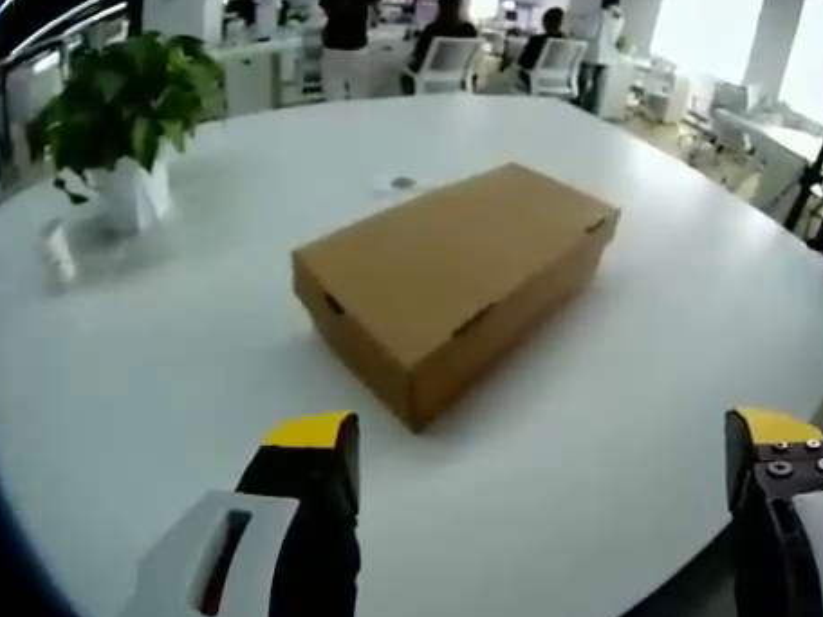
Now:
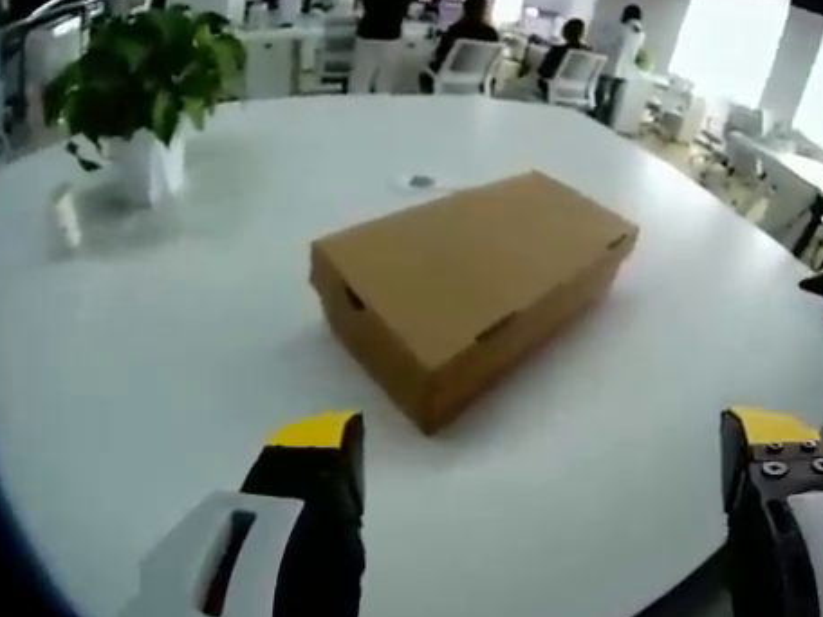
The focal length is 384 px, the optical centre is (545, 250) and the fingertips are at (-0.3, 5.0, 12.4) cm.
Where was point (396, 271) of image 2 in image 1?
[373, 273]
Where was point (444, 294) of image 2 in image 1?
[420, 292]
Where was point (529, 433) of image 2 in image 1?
[518, 426]
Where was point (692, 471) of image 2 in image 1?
[688, 458]
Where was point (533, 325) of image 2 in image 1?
[511, 317]
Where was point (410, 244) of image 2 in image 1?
[386, 245]
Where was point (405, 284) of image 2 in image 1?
[381, 284]
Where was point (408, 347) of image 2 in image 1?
[386, 347]
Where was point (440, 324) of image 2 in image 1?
[417, 322]
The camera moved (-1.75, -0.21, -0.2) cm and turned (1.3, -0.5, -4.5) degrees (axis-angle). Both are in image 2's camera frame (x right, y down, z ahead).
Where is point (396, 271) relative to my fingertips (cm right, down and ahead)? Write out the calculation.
Same point in image 1: (373, 273)
Lens distortion: too large to triangulate
Depth by eye ≈ 26.7 cm
Right of the camera ≈ -11.0 cm
Down from the camera ≈ 1.6 cm
Offset = (right, down, depth) − fingertips = (-11.0, 1.6, 26.7) − (-0.3, 5.0, 12.4) = (-10.7, -3.4, 14.3) cm
Between the fingers? no
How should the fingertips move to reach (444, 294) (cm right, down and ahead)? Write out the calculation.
Same point in image 1: (420, 292)
Lens distortion: too large to triangulate
Depth by eye ≈ 25.9 cm
Right of the camera ≈ -7.0 cm
Down from the camera ≈ 3.1 cm
Offset = (right, down, depth) − fingertips = (-7.0, 3.1, 25.9) − (-0.3, 5.0, 12.4) = (-6.7, -1.9, 13.5) cm
Between the fingers? no
